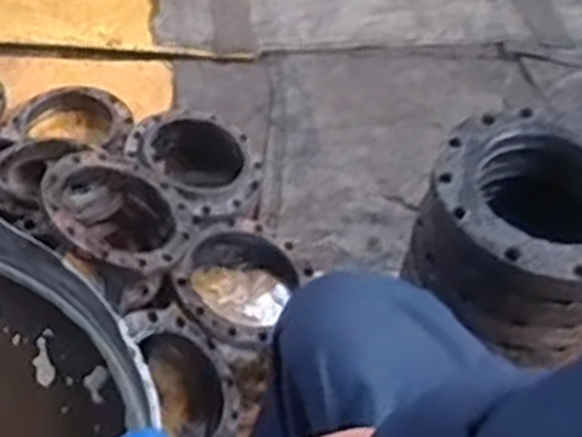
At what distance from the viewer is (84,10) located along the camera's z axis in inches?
59.70

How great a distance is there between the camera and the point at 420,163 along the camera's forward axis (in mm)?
1328

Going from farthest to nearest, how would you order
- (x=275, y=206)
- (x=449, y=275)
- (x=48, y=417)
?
(x=275, y=206) > (x=449, y=275) > (x=48, y=417)

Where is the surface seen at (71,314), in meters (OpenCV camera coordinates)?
(-0.190, 0.083, 0.770)

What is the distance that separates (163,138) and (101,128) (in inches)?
6.39

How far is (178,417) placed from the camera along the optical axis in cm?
108.0

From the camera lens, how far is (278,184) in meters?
1.320

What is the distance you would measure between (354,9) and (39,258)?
0.945 meters

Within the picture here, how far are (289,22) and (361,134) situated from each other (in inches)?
10.95

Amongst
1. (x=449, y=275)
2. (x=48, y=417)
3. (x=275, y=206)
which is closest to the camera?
(x=48, y=417)

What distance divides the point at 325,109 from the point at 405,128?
12.8 cm

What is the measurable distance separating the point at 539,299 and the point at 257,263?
19.40 inches

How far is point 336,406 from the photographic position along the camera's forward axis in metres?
0.601

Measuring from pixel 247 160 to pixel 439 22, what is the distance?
0.484 meters

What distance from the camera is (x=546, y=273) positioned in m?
0.754

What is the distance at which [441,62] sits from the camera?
57.74 inches

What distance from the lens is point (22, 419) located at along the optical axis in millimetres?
715

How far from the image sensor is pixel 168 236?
3.790 ft

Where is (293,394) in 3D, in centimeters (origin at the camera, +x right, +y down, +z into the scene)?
(0.1, 12.0, 63.0)

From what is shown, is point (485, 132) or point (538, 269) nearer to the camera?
point (538, 269)

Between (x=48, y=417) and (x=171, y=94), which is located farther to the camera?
(x=171, y=94)

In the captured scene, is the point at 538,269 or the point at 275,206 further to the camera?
the point at 275,206

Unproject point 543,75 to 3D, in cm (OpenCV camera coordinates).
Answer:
(39.2, -22.5, 144.0)
